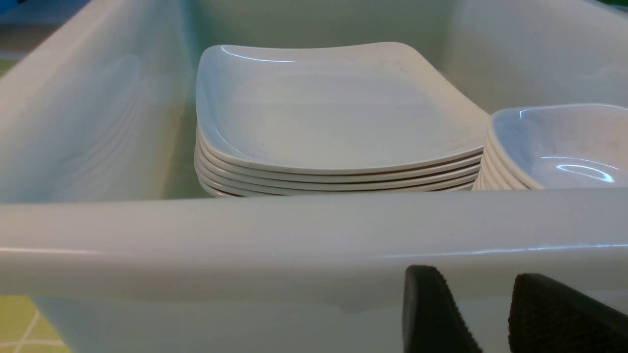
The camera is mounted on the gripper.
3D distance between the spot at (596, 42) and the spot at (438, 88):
13.5 cm.
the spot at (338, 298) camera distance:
11.9 cm.
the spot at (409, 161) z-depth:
30.6 cm.
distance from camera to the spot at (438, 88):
41.9 cm.
